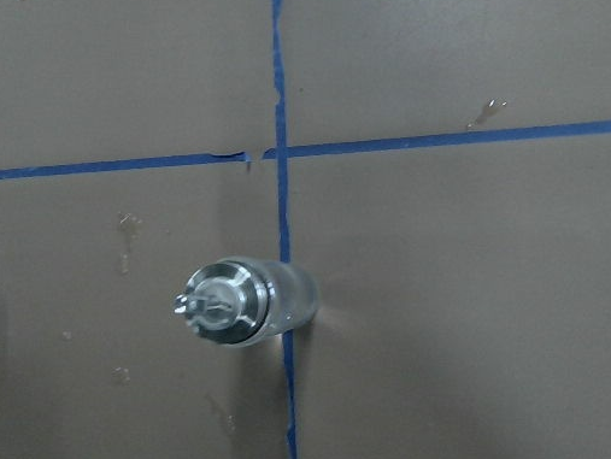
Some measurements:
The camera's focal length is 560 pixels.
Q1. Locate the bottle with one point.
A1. [244, 301]

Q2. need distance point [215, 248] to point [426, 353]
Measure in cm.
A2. 21.2

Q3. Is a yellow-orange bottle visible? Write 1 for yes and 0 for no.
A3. 0

